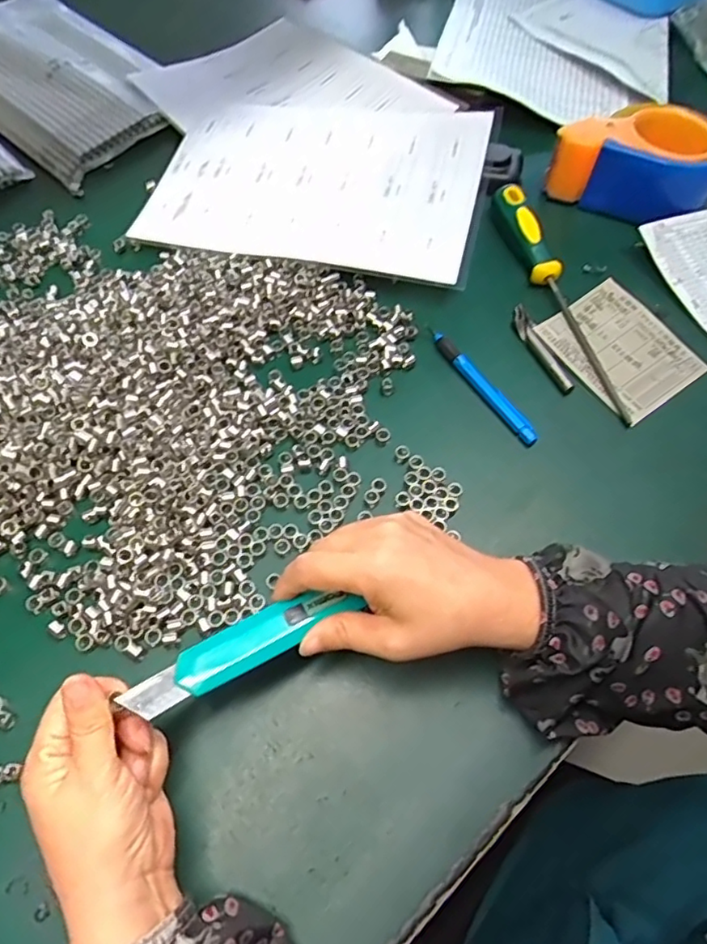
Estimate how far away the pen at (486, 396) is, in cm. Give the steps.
Opposite edges: (433, 332), (534, 442)
Actual span parallel to the image plane ≈ 11.2 cm
Span in pixels = √((534 − 433)² + (442 − 332)²) = 149 px
Focal length ≈ 590 px
Distance from the camera = focal length × actual span ÷ span in pixels = 590 × 11.2 ÷ 149 = 44.3 cm
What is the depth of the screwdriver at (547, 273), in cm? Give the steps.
Opposite edges: (499, 188), (626, 426)
Actual span parallel to the image plane ≈ 21.4 cm
Span in pixels = √((626 − 499)² + (426 − 188)²) = 270 px
Distance from the camera = focal length × actual span ÷ span in pixels = 590 × 21.4 ÷ 270 = 46.8 cm
